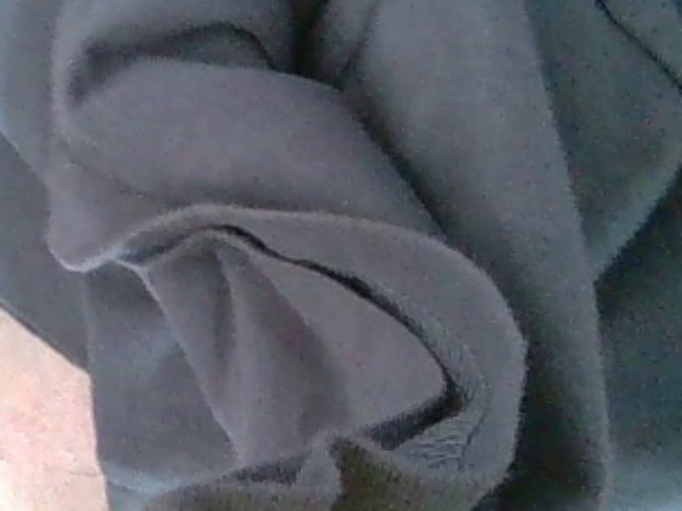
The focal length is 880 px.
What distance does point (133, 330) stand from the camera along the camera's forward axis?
0.23m

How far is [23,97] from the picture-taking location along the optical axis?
0.21m

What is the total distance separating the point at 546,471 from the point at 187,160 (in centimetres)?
8.2

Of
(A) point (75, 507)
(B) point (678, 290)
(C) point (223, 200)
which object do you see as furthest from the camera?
(A) point (75, 507)

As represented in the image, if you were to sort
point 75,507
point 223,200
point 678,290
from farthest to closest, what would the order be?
point 75,507
point 678,290
point 223,200

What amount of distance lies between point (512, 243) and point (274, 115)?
0.04 m

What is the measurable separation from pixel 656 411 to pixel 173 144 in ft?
0.35

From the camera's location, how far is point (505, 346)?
0.12 metres

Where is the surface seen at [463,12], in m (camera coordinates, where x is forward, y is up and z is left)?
(0.148, 0.039, -0.019)

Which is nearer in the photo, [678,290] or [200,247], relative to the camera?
[200,247]

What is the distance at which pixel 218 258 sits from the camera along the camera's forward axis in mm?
153

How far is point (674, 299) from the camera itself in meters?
0.18

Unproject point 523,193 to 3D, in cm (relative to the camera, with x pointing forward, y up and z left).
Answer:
(14.1, 0.9, -2.8)

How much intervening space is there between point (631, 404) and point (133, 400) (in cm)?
12.4

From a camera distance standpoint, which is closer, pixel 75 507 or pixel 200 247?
pixel 200 247

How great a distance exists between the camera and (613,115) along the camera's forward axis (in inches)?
6.23

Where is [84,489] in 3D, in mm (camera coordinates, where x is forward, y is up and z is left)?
(279, -77, 85)

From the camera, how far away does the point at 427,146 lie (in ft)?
0.50

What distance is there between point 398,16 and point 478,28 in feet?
0.06

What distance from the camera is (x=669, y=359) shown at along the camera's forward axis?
0.18m

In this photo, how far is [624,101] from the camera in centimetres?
15.9
